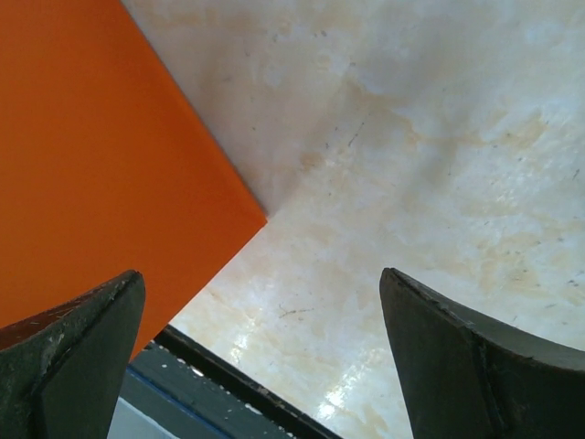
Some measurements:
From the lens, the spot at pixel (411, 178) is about 0.228 meters away.
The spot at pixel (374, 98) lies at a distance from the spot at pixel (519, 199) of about 0.093 meters.
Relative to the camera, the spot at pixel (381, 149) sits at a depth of 0.227 meters.
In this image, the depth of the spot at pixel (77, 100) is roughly 0.199 meters.
